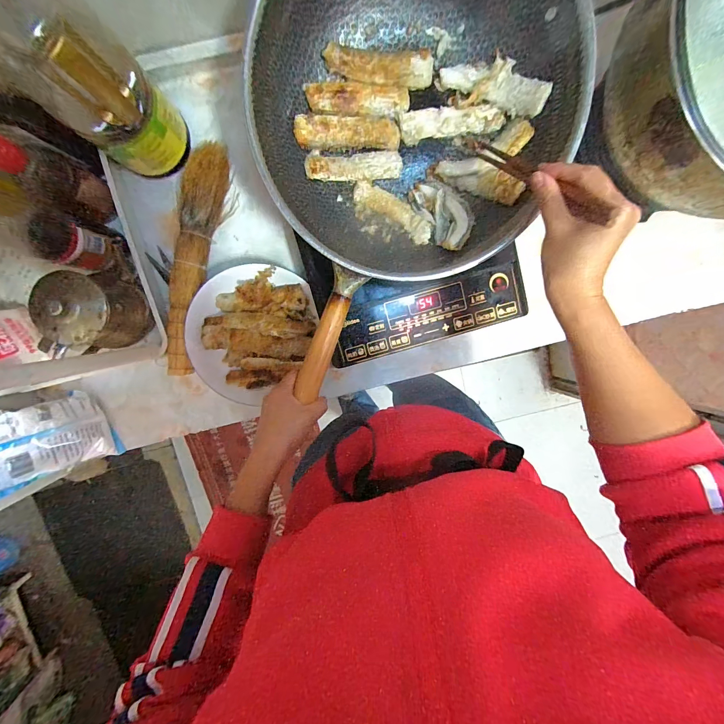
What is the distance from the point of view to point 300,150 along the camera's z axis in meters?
0.386

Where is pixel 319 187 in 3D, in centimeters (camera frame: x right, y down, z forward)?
(-5.2, -21.2, 40.4)

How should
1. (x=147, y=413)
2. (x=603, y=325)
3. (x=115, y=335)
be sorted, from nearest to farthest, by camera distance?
(x=603, y=325), (x=115, y=335), (x=147, y=413)

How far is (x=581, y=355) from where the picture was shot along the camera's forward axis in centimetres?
28.5

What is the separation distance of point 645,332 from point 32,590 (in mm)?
2196

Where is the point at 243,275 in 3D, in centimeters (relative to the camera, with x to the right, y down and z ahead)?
(-16.4, -12.0, 46.1)

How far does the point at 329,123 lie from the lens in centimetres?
38.1

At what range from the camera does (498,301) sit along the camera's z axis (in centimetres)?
45.5

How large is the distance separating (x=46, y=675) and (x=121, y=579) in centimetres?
33.6

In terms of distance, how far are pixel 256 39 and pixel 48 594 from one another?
191.9cm

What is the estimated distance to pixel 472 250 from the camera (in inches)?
15.31

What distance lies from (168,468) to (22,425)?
0.986 meters

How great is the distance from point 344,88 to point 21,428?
56.9 centimetres

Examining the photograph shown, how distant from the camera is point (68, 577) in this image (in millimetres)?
1368

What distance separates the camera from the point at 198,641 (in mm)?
271

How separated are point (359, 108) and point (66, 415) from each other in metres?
0.547

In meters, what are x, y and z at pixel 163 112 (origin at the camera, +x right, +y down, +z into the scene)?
(-0.226, -0.284, 0.379)

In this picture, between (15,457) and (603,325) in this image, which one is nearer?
(603,325)

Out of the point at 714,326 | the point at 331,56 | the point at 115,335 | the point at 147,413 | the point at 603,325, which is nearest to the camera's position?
the point at 603,325

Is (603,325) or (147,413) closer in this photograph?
(603,325)

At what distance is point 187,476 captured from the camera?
1287 mm

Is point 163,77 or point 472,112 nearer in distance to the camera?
point 472,112

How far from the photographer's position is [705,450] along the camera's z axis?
0.236 meters
